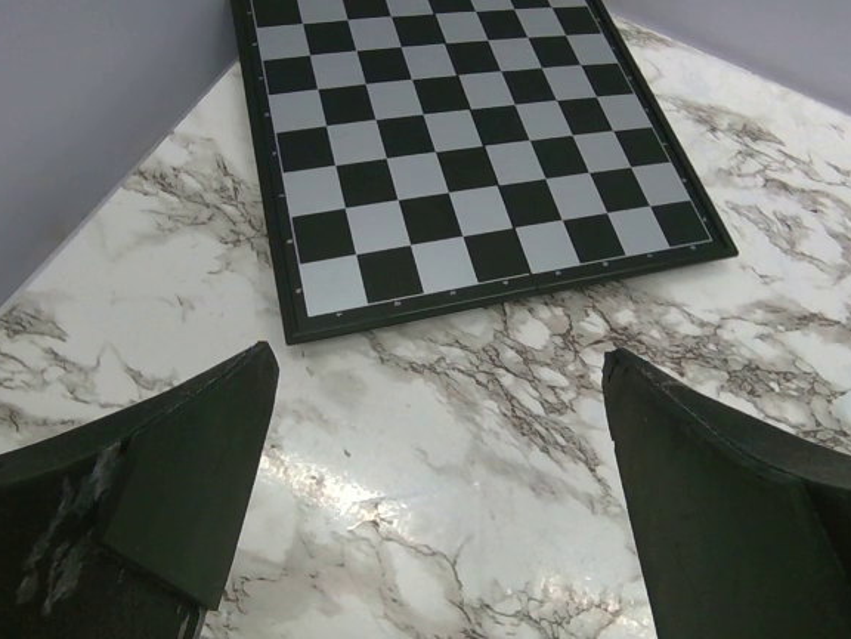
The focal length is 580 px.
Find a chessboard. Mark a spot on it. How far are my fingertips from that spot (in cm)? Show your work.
Where the fingertips would meet: at (437, 364), depth ~ 14.9 cm
Chessboard: at (466, 144), depth ~ 42.0 cm
Ahead = object depth - fingertip depth = 42.0 - 14.9 = 27.1 cm
Right of the fingertips ~ 0.9 cm
Down from the fingertips ~ -12.5 cm
Total distance = sqrt(ahead**2 + right**2 + down**2) = sqrt(27.1**2 + 0.9**2 + (-12.5)**2) = 29.9 cm
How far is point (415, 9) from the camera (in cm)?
47.9
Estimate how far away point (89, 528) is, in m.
0.075
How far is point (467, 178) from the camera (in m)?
0.406
